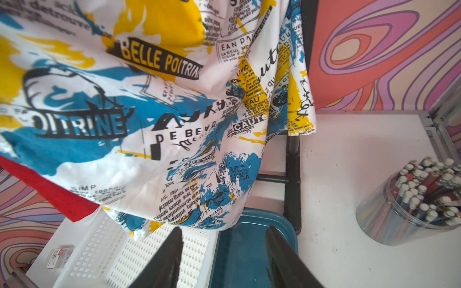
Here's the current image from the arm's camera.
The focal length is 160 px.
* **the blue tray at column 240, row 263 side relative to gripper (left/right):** right
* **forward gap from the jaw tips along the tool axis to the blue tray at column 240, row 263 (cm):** 16.1
